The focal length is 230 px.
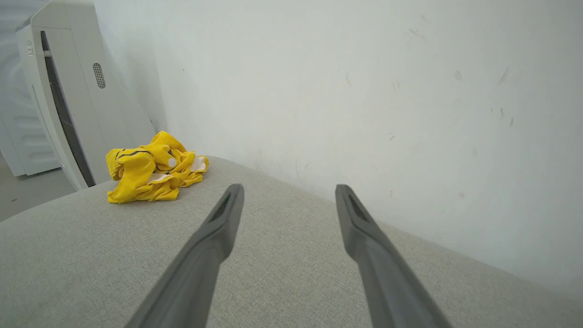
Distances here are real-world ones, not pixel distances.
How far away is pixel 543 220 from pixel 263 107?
66.2 centimetres

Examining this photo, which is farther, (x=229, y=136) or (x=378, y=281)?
(x=229, y=136)

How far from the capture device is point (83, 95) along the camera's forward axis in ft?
2.584

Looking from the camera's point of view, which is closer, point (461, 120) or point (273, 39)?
point (461, 120)

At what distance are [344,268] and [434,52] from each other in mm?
397

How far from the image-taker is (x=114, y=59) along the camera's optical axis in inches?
47.84

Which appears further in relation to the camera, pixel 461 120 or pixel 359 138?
pixel 359 138

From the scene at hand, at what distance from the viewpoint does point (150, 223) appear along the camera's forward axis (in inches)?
14.11

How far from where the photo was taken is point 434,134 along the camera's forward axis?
0.445m

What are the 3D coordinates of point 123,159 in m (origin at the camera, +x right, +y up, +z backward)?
(-0.293, 0.007, -0.395)

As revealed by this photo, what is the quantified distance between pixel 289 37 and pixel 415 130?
1.202ft

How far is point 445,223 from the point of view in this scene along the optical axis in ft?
1.596

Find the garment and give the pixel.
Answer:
(150, 167)

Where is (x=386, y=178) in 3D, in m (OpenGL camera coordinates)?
(0.218, -0.034, -0.533)

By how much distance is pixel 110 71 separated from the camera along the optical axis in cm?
83.3

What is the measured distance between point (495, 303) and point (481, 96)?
317mm

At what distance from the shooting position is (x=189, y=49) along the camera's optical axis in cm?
80.3

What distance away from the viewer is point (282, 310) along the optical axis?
0.800 feet
